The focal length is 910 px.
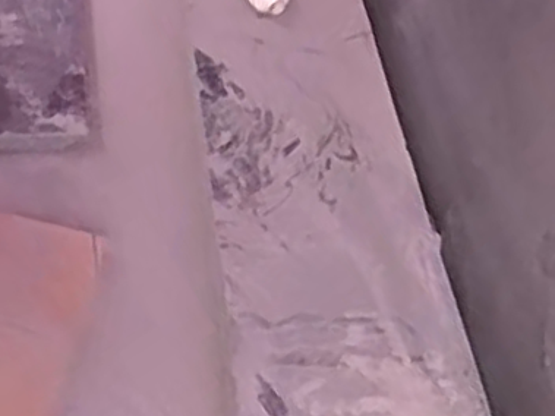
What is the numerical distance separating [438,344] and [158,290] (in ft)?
0.69

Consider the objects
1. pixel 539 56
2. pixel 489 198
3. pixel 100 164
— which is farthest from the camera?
pixel 100 164

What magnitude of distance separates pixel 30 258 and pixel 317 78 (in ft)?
0.87

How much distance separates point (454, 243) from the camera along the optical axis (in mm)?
661

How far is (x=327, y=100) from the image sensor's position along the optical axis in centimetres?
71.0

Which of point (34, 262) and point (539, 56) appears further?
point (34, 262)

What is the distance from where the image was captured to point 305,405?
1.802ft

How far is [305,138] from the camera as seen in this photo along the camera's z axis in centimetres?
68.0

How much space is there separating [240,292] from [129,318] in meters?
0.11

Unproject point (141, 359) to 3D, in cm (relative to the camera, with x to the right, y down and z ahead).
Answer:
(-9.6, 10.7, 63.6)

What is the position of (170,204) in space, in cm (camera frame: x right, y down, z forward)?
(-8.5, -0.3, 72.2)

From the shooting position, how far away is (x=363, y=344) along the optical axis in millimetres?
579

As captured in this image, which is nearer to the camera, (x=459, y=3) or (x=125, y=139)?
(x=459, y=3)

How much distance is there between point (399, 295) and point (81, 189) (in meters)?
0.28

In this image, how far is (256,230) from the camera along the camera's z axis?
2.063 ft

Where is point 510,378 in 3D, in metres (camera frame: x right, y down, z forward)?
(0.144, 0.107, 0.592)

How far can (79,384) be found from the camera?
24.29 inches

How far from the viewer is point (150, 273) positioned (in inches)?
27.04

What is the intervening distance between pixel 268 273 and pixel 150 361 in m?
0.11

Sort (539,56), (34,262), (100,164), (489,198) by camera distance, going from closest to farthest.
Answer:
(539,56), (489,198), (34,262), (100,164)

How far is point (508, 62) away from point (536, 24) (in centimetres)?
4.3

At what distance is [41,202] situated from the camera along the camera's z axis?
0.72m

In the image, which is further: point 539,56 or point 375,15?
point 375,15
